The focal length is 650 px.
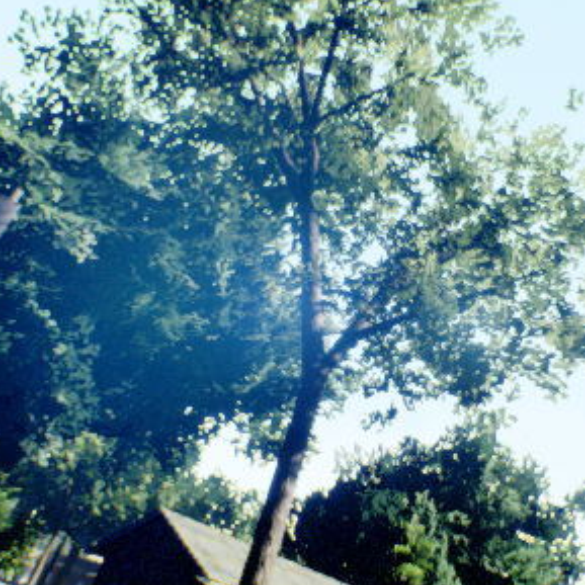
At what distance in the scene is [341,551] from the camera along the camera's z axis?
197 ft

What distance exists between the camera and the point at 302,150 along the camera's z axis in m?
15.1

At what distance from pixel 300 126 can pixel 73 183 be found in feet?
102

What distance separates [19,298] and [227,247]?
44.4 feet

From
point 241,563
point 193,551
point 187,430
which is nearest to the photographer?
point 193,551

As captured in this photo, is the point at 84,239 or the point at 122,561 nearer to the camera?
the point at 122,561

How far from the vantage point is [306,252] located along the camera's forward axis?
15806 mm

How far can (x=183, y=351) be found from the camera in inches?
2221

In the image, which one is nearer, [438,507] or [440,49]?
[440,49]

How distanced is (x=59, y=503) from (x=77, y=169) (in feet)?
173

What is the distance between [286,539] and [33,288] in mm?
35975

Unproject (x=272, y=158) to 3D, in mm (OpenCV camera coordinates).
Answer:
(-464, -3975, 19937)

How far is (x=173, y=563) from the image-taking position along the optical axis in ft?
83.6

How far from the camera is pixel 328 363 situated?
46.9ft

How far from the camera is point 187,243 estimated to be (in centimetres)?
4690

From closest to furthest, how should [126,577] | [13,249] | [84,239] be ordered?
1. [126,577]
2. [13,249]
3. [84,239]

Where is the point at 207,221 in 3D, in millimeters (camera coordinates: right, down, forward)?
(-5685, -4953, 47903)

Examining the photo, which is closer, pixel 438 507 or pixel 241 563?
pixel 241 563

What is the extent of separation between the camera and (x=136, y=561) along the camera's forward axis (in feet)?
92.4

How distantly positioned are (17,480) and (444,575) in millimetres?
49254

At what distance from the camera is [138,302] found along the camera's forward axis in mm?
49552

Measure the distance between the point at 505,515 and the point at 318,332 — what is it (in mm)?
57139

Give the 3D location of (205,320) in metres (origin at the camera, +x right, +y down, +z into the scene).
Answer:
(-5.86, 2.13, 47.76)
